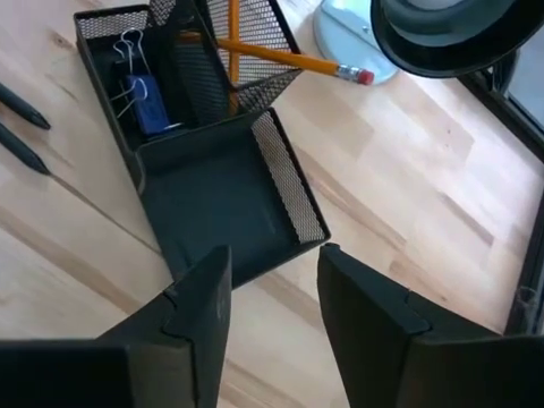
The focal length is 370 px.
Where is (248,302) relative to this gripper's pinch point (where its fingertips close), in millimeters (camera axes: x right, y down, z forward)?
(-22, 59, 180)

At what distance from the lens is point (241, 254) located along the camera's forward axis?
288 millimetres

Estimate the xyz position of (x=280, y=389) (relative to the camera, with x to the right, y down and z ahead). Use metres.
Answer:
(0.006, 0.144, 0.286)

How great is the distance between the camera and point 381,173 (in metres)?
0.372

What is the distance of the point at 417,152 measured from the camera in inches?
15.65

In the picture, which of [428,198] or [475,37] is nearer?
[475,37]

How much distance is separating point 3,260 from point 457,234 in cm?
40.5

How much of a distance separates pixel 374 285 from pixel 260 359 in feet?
0.757

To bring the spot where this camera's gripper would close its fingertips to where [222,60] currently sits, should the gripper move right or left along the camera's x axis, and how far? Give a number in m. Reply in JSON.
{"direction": "left", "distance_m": 0.036}

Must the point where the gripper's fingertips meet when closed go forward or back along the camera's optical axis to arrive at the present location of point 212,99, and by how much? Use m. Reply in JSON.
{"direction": "forward", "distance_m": 0.142}

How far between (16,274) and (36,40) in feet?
0.562

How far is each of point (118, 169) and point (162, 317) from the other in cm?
22.9

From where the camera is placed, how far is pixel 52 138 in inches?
9.94

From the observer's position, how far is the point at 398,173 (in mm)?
380

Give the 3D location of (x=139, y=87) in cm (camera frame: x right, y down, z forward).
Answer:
(-9.4, -8.3, 25.7)

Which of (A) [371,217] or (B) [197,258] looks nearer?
(B) [197,258]

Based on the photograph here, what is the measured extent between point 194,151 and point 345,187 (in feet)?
0.493

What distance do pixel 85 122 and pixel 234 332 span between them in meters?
0.193

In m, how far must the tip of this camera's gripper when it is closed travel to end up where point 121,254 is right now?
0.186

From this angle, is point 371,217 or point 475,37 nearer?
point 475,37

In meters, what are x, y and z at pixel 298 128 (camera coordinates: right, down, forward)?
(0.024, -0.069, 0.343)

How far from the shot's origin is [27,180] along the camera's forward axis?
0.791 ft

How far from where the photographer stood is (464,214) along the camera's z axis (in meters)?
0.406

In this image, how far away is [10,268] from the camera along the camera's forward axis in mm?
227

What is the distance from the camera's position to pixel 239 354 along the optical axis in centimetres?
27.8
